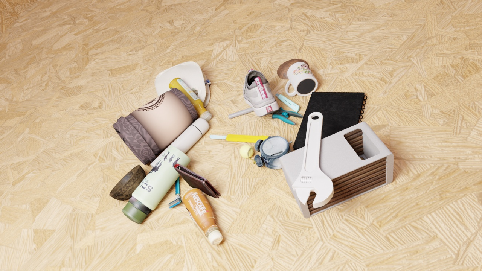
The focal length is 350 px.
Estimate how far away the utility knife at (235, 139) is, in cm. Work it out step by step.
Opposite edges: (209, 136), (267, 138)
True span parallel to the image plane ≈ 17.8 cm
Span in pixels = √((267 − 209)² + (138 − 136)²) = 58 px
Depth = focal length × true span / span in pixels = 350 × 17.8 / 58 = 107.4 cm
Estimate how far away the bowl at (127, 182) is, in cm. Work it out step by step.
Opposite edges: (142, 167), (116, 199)
True span parallel to the image plane ≈ 12.2 cm
Span in pixels = √((142 − 116)² + (199 − 167)²) = 41 px
Depth = focal length × true span / span in pixels = 350 × 12.2 / 41 = 104.1 cm
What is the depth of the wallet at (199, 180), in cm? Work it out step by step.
Opposite edges: (174, 167), (220, 194)
True span parallel to the image plane ≈ 14.6 cm
Span in pixels = √((220 − 174)² + (194 − 167)²) = 53 px
Depth = focal length × true span / span in pixels = 350 × 14.6 / 53 = 96.4 cm
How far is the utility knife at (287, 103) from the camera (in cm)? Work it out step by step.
Opposite edges: (275, 94), (299, 110)
True span parallel to the image plane ≈ 9.2 cm
Span in pixels = √((299 − 275)² + (110 − 94)²) = 29 px
Depth = focal length × true span / span in pixels = 350 × 9.2 / 29 = 111.0 cm
